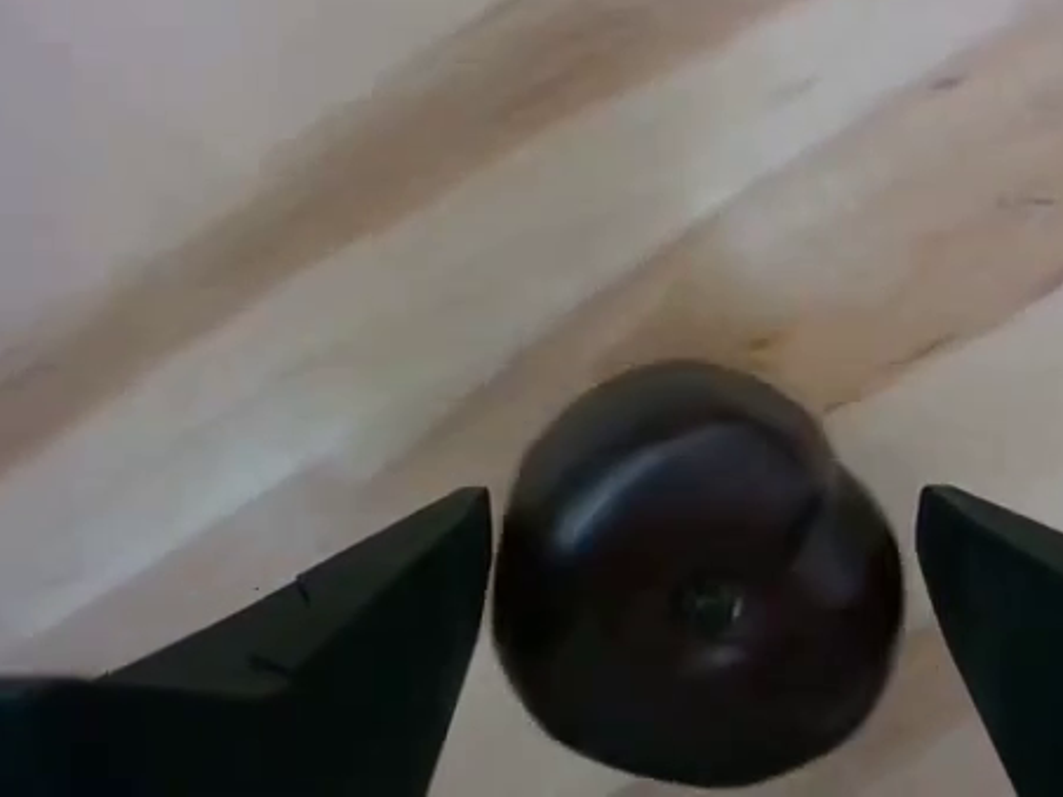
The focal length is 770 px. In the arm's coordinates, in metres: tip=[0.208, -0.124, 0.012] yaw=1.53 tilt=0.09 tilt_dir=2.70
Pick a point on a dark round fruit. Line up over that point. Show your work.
Dark round fruit: pixel (692, 567)
Going straight down, the gripper lands at: (712, 513)
Gap right in the picture ≈ -0.004 m
Gap up in the picture ≈ 0.002 m
Picture right, in the arm's axes = (cos(yaw), sin(yaw)) = (cos(1.53), sin(1.53)) = (0.041, 0.999)
Picture up, in the arm's axes = (-sin(yaw), cos(yaw)) = (-0.999, 0.041)
Move = gap right · picture right + gap up · picture up = -0.004 · (0.041, 0.999) + 0.002 · (-0.999, 0.041) = (-0.002, -0.004) m
Goal = tip + move = (0.208, -0.124) + (-0.002, -0.004) = (0.206, -0.128) m
Length of the move = √((-0.002)² + (-0.004)²) = 0.004 m
Lined up already (within 0.02 m)? 0.004 < 0.02, so yes
